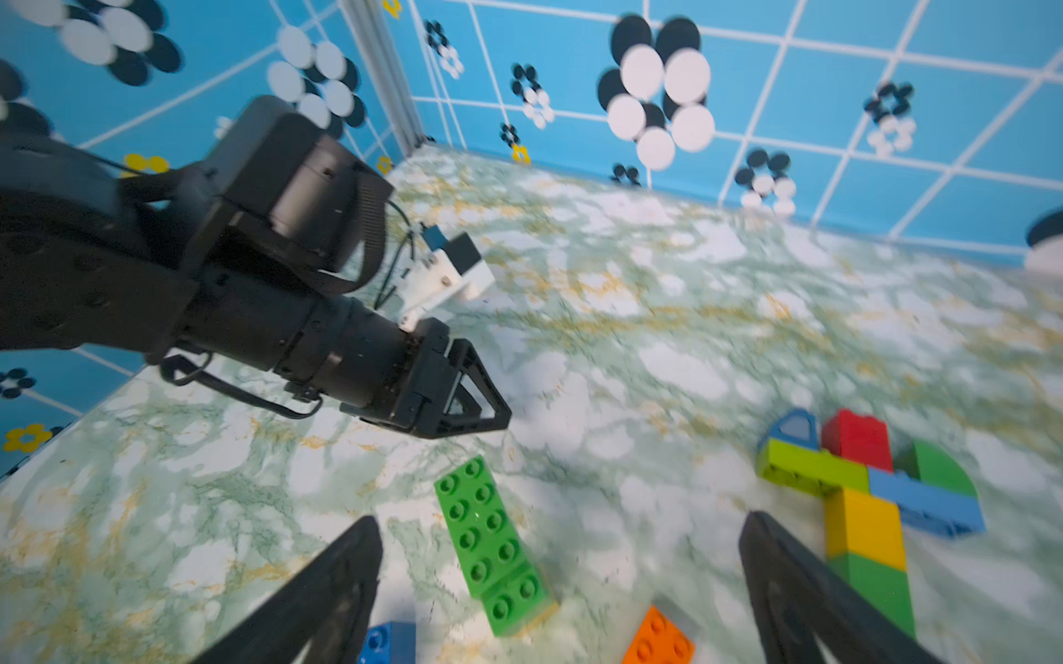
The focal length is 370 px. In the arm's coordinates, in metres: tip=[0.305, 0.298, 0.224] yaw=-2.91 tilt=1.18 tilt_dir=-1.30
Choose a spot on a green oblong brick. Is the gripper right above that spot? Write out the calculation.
Green oblong brick: pixel (485, 546)
Spot straight below the gripper: (579, 621)
Offset right in the picture ≈ -0.043 m
Offset up in the picture ≈ 0.021 m
Picture right, in the arm's axes = (cos(yaw), sin(yaw)) = (cos(-2.91), sin(-2.91)) = (-0.973, -0.230)
Picture up, in the arm's axes = (-sin(yaw), cos(yaw)) = (0.230, -0.973)
Move = offset right · picture right + offset up · picture up = -0.043 · (-0.973, -0.230) + 0.021 · (0.230, -0.973) = (0.047, -0.011) m
New position = tip + move = (0.305, 0.298) + (0.047, -0.011) = (0.352, 0.287) m
Length of the move = √(0.047² + (-0.011)²) = 0.048 m
Lined up (within 0.02 m)? 0.048 ≥ 0.02, so no
